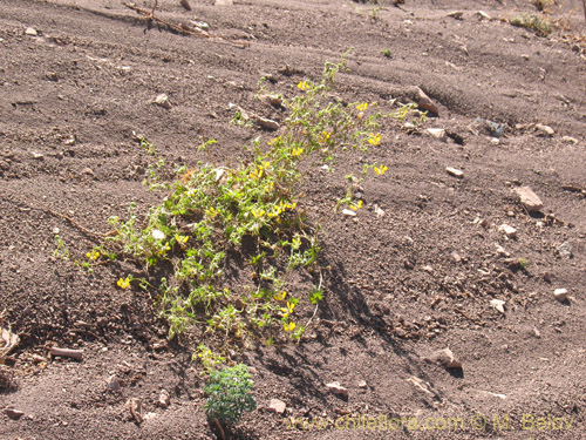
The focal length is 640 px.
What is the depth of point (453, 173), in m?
4.04
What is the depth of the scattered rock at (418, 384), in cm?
284.2
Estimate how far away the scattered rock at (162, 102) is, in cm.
371.7
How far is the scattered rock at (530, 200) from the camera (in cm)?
404.7
